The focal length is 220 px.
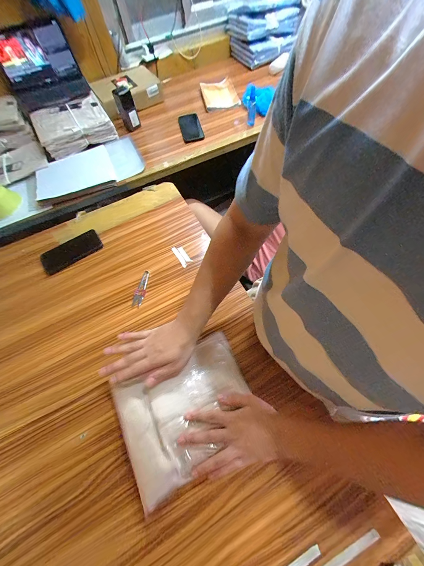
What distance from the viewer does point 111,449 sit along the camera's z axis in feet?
1.414

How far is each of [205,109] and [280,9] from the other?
532 millimetres

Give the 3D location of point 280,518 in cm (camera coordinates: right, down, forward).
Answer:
(11.3, 39.0, 37.1)

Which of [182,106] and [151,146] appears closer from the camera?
[151,146]

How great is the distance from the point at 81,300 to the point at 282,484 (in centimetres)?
58.2

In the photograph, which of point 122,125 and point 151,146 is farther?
point 122,125

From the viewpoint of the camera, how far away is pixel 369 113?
0.155 metres

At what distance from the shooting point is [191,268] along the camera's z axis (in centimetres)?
60.6

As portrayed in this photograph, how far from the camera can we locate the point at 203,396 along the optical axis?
0.441 metres

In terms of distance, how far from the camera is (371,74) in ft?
0.509

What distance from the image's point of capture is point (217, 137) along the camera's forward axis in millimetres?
852

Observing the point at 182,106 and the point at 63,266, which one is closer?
the point at 63,266

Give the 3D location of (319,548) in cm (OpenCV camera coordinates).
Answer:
(16.9, 41.6, 35.2)

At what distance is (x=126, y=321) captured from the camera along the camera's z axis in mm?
546

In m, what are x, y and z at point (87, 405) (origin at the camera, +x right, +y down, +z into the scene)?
(-0.259, 0.255, 0.466)

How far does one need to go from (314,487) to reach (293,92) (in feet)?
1.850

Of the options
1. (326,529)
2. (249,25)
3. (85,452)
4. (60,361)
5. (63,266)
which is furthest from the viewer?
(249,25)

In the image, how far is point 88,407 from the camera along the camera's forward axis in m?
0.465

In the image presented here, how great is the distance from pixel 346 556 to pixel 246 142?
1.126 meters

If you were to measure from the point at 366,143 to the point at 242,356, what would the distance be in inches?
16.75

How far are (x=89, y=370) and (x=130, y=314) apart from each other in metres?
0.148

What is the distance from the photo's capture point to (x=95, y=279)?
0.603 meters

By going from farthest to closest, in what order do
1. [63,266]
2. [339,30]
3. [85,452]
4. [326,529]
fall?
[63,266] → [85,452] → [326,529] → [339,30]
